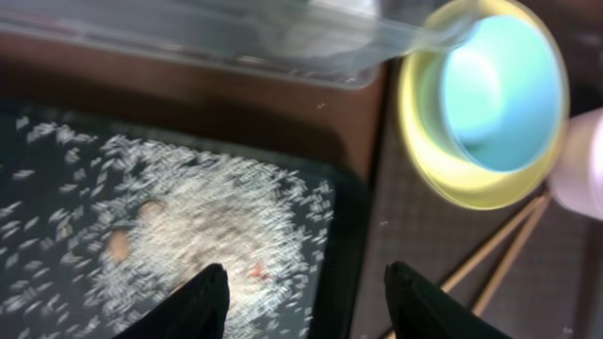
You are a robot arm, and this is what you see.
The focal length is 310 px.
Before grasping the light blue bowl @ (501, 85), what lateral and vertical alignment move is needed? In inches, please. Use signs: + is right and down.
7.3, -0.7
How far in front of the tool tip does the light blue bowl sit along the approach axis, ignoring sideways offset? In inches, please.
8.6
